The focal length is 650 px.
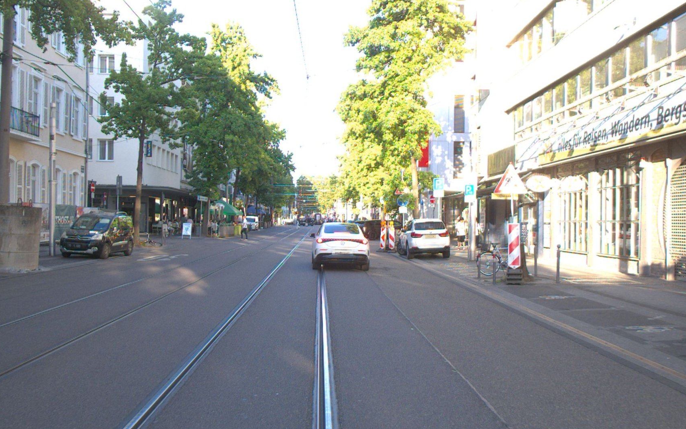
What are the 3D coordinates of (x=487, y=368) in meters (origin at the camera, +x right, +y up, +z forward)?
(1.57, -1.59, 7.10)

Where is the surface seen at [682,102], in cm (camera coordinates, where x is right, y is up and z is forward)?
(837, 262, 1623)

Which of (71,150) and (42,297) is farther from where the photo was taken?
(71,150)

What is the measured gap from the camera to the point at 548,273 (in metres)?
18.8

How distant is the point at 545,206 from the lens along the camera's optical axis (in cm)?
2767

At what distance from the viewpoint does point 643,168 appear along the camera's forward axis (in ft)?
63.4

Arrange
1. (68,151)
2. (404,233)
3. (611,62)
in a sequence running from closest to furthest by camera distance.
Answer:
(611,62) → (404,233) → (68,151)

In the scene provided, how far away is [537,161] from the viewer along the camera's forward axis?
27.1m

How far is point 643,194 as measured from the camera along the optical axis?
19290 mm

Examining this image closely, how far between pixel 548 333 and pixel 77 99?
112ft

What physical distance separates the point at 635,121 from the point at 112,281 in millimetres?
14738

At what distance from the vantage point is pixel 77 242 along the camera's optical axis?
2507 cm

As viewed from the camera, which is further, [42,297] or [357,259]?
[357,259]

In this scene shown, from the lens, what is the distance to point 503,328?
978cm

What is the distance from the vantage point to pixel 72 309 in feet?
35.9

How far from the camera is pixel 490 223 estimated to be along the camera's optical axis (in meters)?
36.1

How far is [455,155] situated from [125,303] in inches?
1654

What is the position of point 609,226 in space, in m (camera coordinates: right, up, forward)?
(8.79, -0.38, 21.62)

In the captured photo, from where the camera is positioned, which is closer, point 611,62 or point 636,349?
point 636,349

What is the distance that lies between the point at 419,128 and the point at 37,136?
18.7 meters

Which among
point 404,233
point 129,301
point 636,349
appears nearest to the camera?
point 636,349

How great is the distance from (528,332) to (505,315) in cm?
171

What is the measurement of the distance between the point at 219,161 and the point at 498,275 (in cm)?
3902
